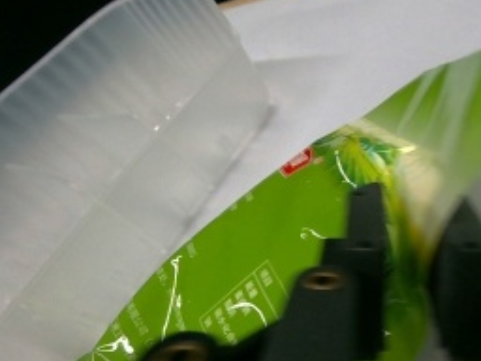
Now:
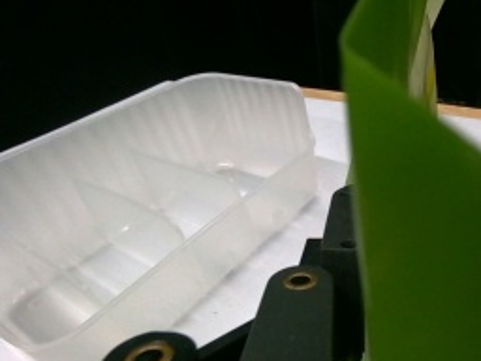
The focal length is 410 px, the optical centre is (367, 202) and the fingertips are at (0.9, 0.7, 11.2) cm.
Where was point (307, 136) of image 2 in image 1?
[230, 34]
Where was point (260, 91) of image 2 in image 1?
out of view
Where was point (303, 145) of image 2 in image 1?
[232, 49]
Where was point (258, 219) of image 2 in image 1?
[195, 152]
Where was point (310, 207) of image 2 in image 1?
[269, 121]
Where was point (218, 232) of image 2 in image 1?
[142, 179]
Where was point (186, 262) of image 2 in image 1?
[113, 224]
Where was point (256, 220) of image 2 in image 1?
[193, 154]
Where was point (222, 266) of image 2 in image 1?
[171, 215]
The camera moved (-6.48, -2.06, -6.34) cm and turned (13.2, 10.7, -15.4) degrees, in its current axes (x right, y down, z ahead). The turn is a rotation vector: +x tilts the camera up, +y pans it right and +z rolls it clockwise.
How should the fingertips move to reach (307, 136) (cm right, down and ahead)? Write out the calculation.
Match in image 1: (230, 34)
Lens distortion: small
Corrected for the turn = (230, 34) rotated by (-13.2, -10.7, 15.4) degrees = (192, 88)
Parallax in x = 192 - 307 = -115 px
Pixels from centre = 192 - 367 = -175 px
Depth = (focal length * move right - pixels from centre * move ahead) / parallax = (410 * (-6.48) - (-175) * (-6.34)) / (-115) = (-2656.8 - 1109.5) / (-115) = -3766.3 / (-115) = 32.8 cm
Right of the camera = (x - centre x) * depth / focal length = (307 - 367) * 32.8 / 410 = -4.8 cm
Down from the camera = (y - centre y) * depth / focal length = (136 - 202) * 32.8 / 410 = -5.3 cm
Offset = (right, down, depth) - fingertips = (-4.8, -5.3, 32.8) - (0.9, 0.7, 11.2) = (-5.7, -6.0, 21.6) cm
If I closed now, would that point be between the fingertips? no
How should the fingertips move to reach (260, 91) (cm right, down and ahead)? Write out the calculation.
Match in image 1: out of view, so can't triangulate
Estimated depth: about 33.3 cm
Right of the camera = (x - centre x) * depth / focal length = (260 - 367) * 33.3 / 410 = -8.7 cm
Down from the camera = (y - centre y) * depth / focal length = (91 - 202) * 33.3 / 410 = -9.0 cm
Offset = (right, down, depth) - fingertips = (-8.7, -9.0, 33.3) - (0.9, 0.7, 11.2) = (-9.6, -9.7, 22.1) cm
If I closed now, would that point be between the fingertips? no
